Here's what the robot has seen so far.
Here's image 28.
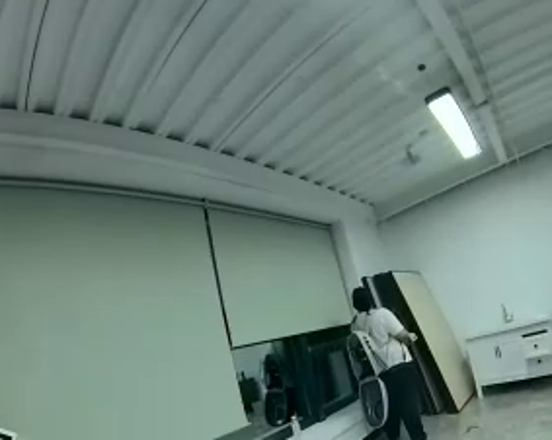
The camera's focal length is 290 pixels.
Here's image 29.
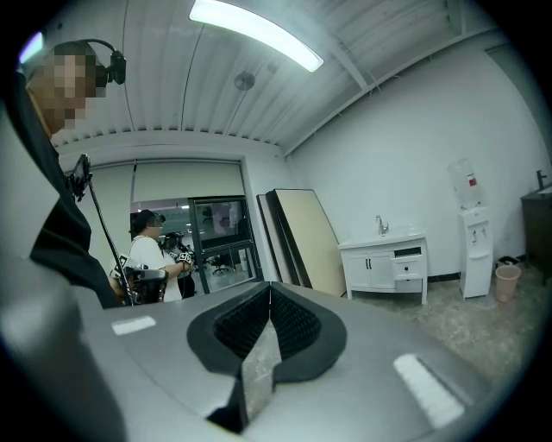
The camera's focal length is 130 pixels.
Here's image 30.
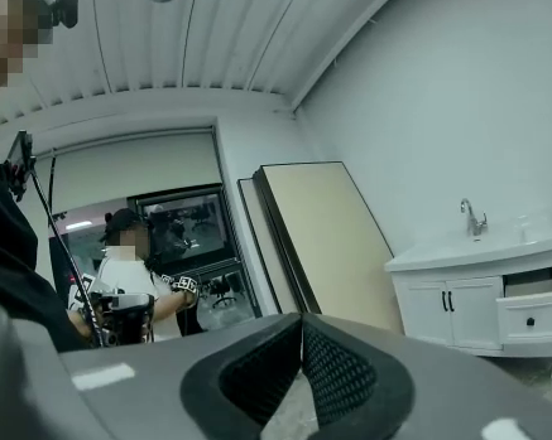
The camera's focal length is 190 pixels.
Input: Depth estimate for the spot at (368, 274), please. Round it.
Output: 5 feet
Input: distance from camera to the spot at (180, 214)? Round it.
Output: 6 feet
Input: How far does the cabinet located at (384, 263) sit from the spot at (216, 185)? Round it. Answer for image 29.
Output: 9 feet
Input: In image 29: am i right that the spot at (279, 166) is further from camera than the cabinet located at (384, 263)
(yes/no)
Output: yes
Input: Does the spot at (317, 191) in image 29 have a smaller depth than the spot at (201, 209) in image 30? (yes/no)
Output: no
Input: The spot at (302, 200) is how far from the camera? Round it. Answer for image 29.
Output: 7 feet
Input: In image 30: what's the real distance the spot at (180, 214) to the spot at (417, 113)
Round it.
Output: 8 feet
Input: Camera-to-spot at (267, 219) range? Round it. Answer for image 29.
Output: 7 feet
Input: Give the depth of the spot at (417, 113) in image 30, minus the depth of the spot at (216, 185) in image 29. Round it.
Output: -3 feet
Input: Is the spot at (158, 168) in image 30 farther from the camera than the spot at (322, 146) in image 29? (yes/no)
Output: no
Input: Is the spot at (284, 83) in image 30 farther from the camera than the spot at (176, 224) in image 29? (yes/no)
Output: yes
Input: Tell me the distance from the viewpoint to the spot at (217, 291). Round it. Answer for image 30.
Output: 6 feet
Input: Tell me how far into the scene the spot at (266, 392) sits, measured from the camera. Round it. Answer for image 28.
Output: 8 feet
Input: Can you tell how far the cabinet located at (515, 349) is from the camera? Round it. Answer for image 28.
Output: 8 feet
